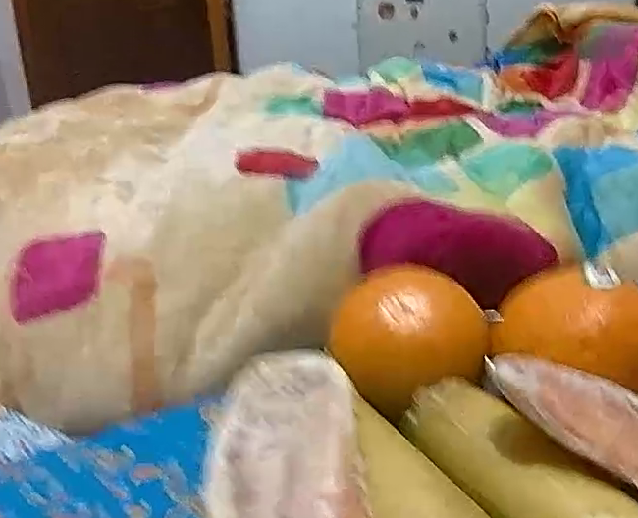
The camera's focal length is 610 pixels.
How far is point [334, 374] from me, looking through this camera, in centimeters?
19.1 centimeters

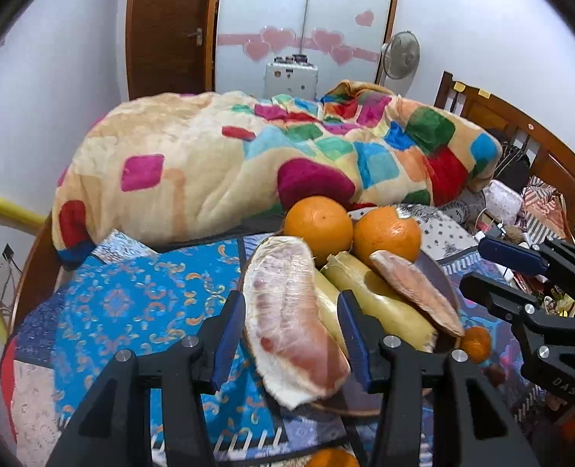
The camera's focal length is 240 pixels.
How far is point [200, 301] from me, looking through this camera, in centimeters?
18.9 centimeters

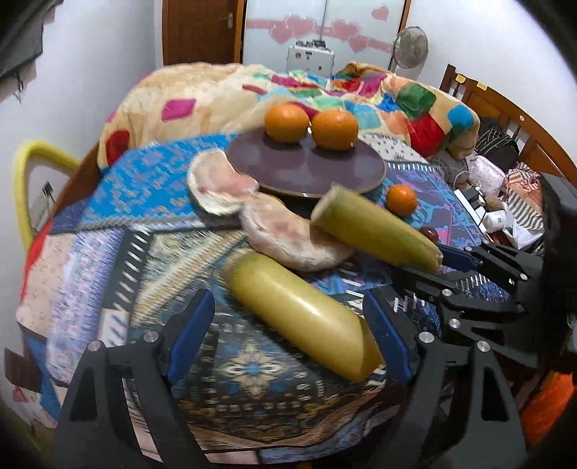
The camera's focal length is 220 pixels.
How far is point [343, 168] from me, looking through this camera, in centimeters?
26.3 centimeters

